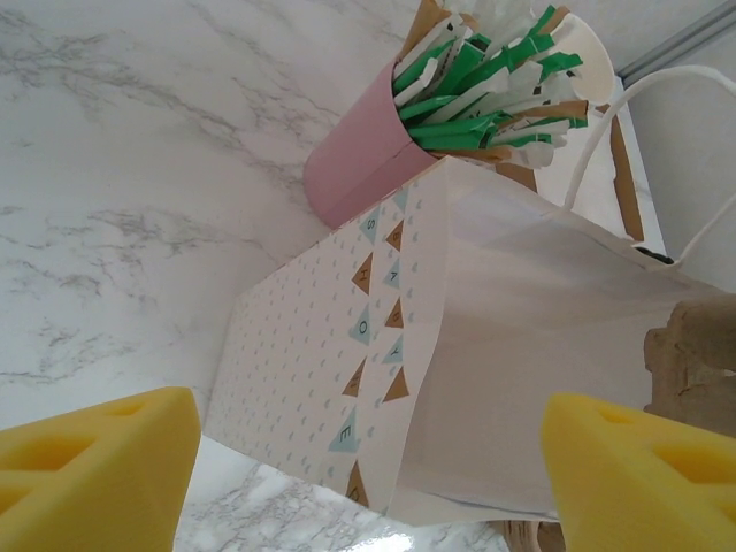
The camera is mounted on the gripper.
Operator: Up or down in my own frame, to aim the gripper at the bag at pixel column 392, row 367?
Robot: down
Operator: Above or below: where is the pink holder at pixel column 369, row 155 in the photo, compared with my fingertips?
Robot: above
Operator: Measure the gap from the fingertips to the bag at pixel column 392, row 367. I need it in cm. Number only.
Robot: 4.8
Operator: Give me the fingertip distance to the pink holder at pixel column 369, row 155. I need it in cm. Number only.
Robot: 27.2
